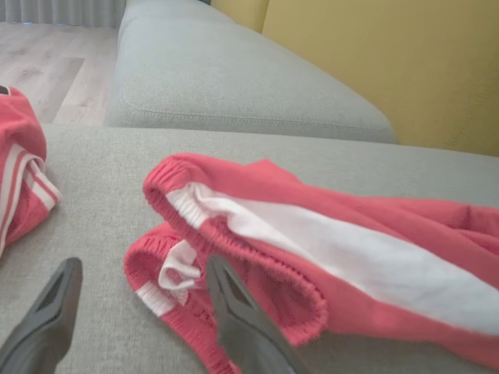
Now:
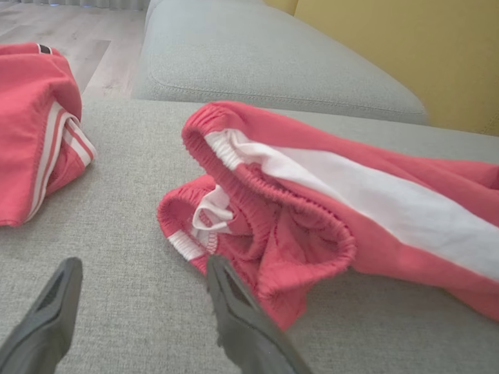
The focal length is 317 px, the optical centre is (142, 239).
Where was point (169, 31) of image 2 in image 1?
[140, 52]
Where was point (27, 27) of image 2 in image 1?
[0, 46]
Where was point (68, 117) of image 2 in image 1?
[29, 158]
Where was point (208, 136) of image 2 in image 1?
[169, 195]
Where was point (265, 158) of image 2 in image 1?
[230, 214]
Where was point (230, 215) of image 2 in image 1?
[197, 272]
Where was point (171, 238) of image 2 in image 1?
[139, 292]
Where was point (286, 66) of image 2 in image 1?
[255, 86]
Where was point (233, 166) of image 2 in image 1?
[197, 224]
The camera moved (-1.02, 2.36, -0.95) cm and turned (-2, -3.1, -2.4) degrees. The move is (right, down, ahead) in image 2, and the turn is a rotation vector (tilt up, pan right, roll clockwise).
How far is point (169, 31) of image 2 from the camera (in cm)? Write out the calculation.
Match in image 1: (140, 52)
Lens distortion: small
With the camera's turn undone = (140, 52) rotated by (2, 3.1, 2.4) degrees = (166, 37)
Shift in y = 37 - 31 = 6 px, too small to triangulate
Depth ~ 77.7 cm
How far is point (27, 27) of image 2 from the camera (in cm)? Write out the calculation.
Match in image 1: (0, 46)
Lens distortion: small
With the camera's turn undone = (0, 46) rotated by (2, 3.1, 2.4) degrees = (26, 29)
Shift in y = 29 - 27 = 2 px, too small to triangulate
Depth ~ 228.5 cm
